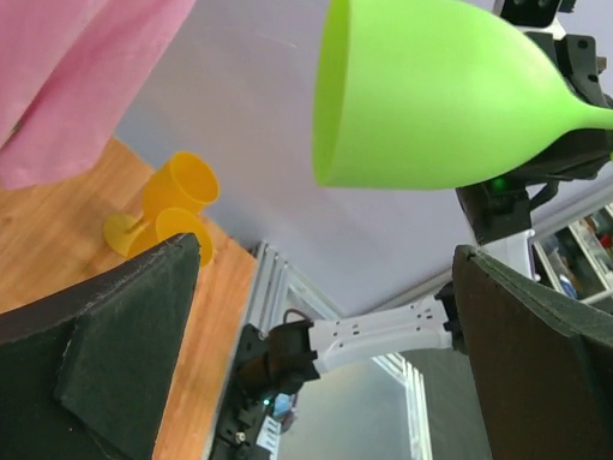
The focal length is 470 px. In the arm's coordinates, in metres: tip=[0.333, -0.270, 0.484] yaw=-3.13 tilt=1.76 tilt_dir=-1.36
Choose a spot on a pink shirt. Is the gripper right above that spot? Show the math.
Pink shirt: at (42, 15)
Where the gripper would land: below the picture
Gap right in the picture ≈ -0.154 m
Gap up in the picture ≈ 0.244 m
Picture right, in the arm's axes = (cos(yaw), sin(yaw)) = (cos(-3.13), sin(-3.13)) = (-1.000, -0.012)
Picture up, in the arm's axes = (-sin(yaw), cos(yaw)) = (0.012, -1.000)
Move = gap right × picture right + gap up × picture up = -0.154 × (-1.000, -0.012) + 0.244 × (0.012, -1.000) = (0.157, -0.242) m
Target = tip + move = (0.333, -0.270) + (0.157, -0.242) = (0.490, -0.512) m
Length of the move = √(0.157² + (-0.242)²) = 0.288 m
Lined up (within 0.02 m)? 0.288 ≥ 0.02, so no
